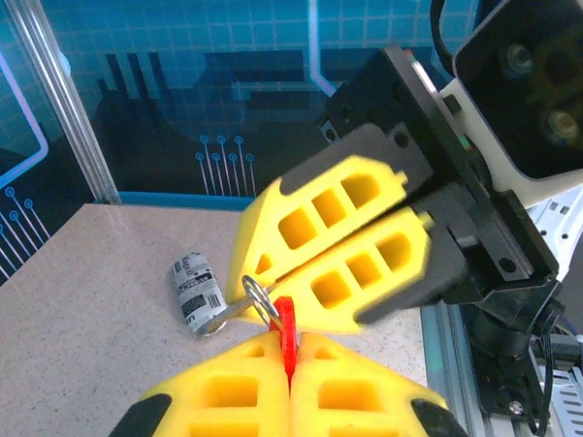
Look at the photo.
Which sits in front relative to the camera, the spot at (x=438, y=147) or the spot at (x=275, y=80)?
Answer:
spot at (x=438, y=147)
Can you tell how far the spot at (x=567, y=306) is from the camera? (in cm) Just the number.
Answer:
53.9
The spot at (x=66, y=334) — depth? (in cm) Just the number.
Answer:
55.2
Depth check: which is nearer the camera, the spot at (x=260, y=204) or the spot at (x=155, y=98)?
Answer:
spot at (x=260, y=204)
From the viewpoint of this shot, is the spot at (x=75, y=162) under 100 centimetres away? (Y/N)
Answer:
Y
